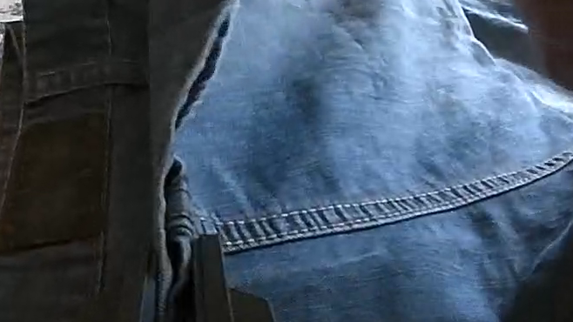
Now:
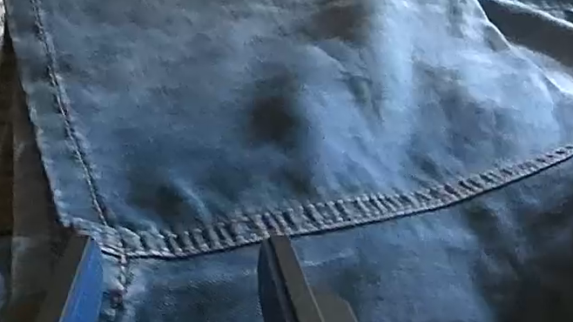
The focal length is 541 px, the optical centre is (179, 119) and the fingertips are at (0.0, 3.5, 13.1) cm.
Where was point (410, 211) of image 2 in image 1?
[425, 212]
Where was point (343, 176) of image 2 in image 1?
[361, 180]
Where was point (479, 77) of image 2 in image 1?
[471, 92]
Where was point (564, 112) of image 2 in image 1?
[550, 125]
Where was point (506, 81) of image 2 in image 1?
[495, 94]
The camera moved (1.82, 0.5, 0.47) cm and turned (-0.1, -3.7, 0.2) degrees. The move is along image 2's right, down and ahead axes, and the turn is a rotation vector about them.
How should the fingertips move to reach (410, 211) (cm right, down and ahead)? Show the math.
In image 1: (425, 212)
Lens distortion: too large to triangulate
Depth by eye ≈ 16.6 cm
Right of the camera ≈ 7.7 cm
Down from the camera ≈ 3.1 cm
From the fingertips = (right, down, depth) − fingertips = (7.7, 3.1, 16.6) − (0.0, 3.5, 13.1) = (7.7, -0.4, 3.5) cm
Between the fingers? no
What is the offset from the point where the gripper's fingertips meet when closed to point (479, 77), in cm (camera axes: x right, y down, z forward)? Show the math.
In image 1: (471, 92)
Lens distortion: noticeable, but triangulation still works here
With the camera's turn undone = (471, 92) rotated by (0.1, 3.7, -0.2) degrees = (518, 89)
Disparity in x = 518 − 479 = 39 px
Pixels from centre = 518 − 179 = 339 px
Depth = (focal length × move right − pixels from centre × move ahead) / disparity = (541 × 1.82 − 339 × 0.47) / 39 = (984.62 − 159.33) / 39 = 825.29 / 39 = 21.2 cm
Right of the camera ≈ 13.2 cm
Down from the camera ≈ -1.9 cm
From the fingertips = (right, down, depth) − fingertips = (13.2, -1.9, 21.2) − (0.0, 3.5, 13.1) = (13.2, -5.4, 8.1) cm
Between the fingers? no
